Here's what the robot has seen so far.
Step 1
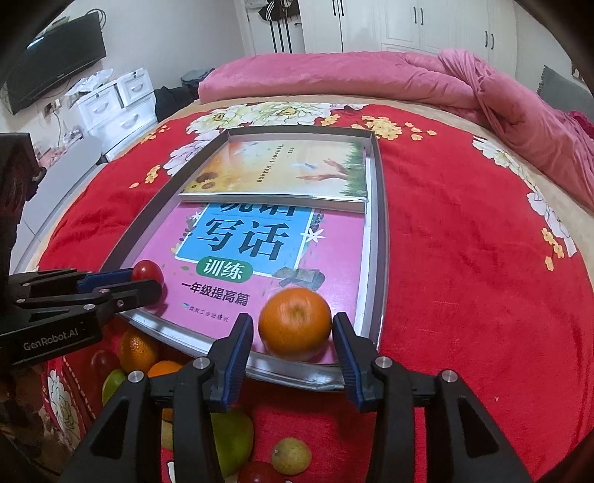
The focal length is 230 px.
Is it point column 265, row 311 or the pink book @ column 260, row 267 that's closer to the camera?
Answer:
Closer: point column 265, row 311
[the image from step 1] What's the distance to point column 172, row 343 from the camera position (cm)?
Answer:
About 11.0 centimetres.
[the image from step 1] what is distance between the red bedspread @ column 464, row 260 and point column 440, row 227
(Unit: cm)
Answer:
I'd say 4.0 centimetres.
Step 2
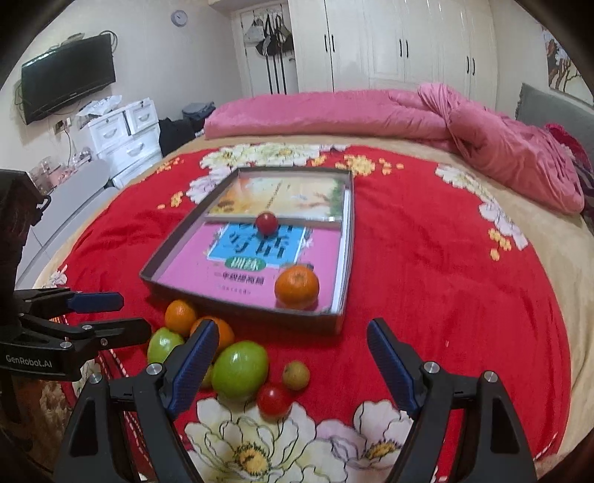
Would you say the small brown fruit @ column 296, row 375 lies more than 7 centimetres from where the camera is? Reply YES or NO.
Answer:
YES
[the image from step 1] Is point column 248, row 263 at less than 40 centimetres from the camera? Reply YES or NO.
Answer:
YES
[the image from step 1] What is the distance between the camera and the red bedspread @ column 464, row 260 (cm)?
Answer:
That's 15.8 centimetres.
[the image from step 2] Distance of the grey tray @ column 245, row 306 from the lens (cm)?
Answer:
Its depth is about 18.4 centimetres.
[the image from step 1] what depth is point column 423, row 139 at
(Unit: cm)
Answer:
Roughly 27.0 centimetres from the viewpoint.
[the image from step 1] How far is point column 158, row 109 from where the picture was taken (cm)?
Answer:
The depth is 108.4 centimetres.
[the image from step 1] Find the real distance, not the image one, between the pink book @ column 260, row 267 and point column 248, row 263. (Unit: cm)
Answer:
About 1.1 centimetres apart.
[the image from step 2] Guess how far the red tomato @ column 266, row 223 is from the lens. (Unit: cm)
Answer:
28.3 centimetres or so.
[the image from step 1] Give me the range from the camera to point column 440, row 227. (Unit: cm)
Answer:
Around 17.8 centimetres.
